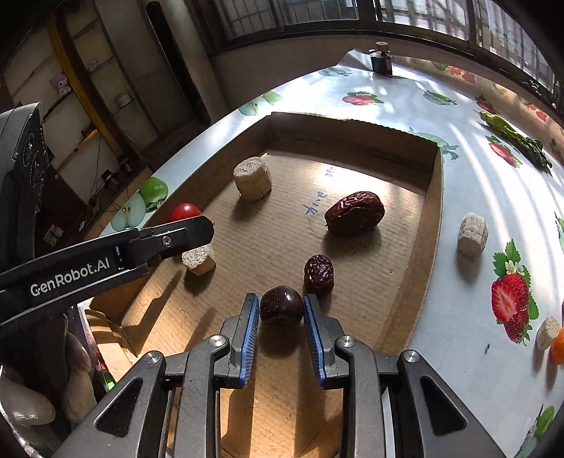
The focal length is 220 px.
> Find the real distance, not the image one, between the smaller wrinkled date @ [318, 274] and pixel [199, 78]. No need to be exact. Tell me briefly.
Measured point to point, the smaller wrinkled date @ [318, 274] and pixel [199, 78] are 1878 millimeters apart.
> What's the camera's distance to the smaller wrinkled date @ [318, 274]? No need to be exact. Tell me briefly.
The distance between the lens and the smaller wrinkled date @ [318, 274] is 129 millimeters.
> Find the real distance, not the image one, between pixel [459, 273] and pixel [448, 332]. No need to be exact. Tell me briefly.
Taking depth into account, pixel [459, 273] and pixel [448, 332] are 47 millimeters apart.
